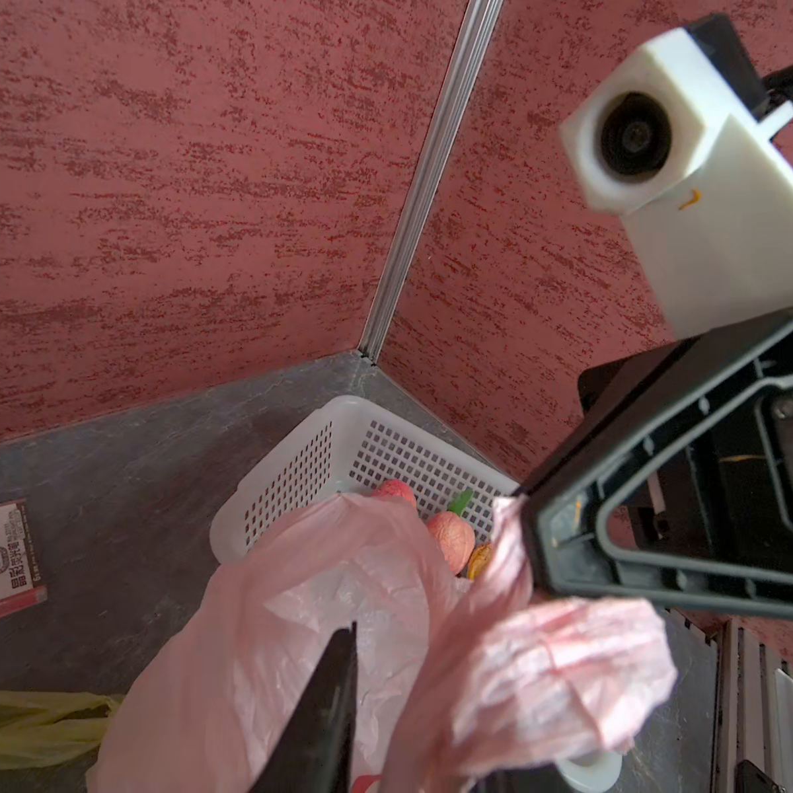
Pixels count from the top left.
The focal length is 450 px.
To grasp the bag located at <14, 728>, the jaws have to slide left.
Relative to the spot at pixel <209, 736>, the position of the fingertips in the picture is higher.
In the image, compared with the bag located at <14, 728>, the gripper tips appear higher.
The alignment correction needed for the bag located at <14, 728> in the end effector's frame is 25 cm to the left and 22 cm down.
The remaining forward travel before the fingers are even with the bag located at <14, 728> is 10 cm.
